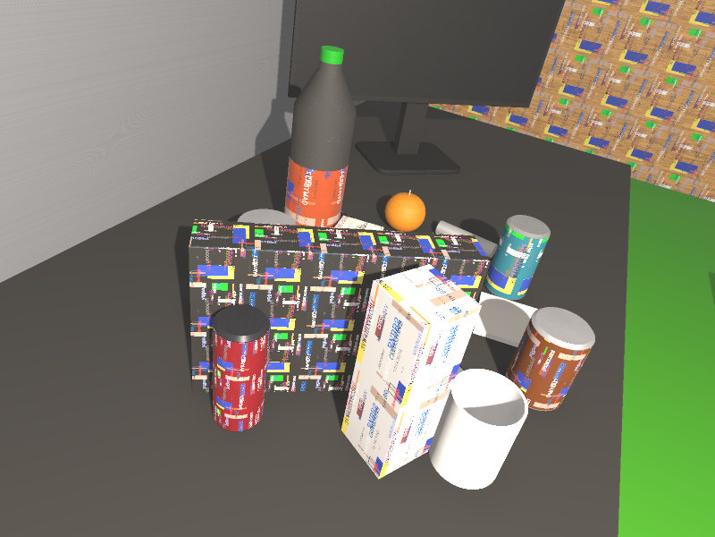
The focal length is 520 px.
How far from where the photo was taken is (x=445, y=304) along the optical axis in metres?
0.446

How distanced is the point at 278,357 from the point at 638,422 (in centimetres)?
133.7

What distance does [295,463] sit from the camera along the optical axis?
0.530m

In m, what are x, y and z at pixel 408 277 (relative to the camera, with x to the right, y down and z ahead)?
(0.046, 0.008, 0.472)

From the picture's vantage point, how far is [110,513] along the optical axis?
1.509 ft

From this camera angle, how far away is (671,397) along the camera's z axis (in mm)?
1615

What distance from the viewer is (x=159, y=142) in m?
0.956

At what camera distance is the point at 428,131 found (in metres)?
1.449

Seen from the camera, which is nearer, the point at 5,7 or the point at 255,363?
the point at 255,363

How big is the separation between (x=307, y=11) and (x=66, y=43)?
0.436 metres

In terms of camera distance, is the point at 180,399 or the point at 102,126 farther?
the point at 102,126

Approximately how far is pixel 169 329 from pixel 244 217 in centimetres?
17.8

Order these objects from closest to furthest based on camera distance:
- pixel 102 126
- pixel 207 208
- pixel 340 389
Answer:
pixel 340 389 → pixel 102 126 → pixel 207 208

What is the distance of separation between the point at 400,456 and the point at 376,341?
0.454ft

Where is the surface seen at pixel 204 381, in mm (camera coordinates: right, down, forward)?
(-168, 124, 575)

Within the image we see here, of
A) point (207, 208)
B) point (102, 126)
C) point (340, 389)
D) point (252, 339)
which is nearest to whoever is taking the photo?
point (252, 339)

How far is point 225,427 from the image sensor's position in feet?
1.778

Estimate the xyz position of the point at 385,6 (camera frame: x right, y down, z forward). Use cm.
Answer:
(5.5, -51.1, 102.4)

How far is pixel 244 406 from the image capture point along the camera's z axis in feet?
1.724

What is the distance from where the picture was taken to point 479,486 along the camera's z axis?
1.758 ft

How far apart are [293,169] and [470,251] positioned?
1.072 ft

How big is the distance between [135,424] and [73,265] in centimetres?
30.5

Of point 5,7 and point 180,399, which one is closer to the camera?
point 180,399
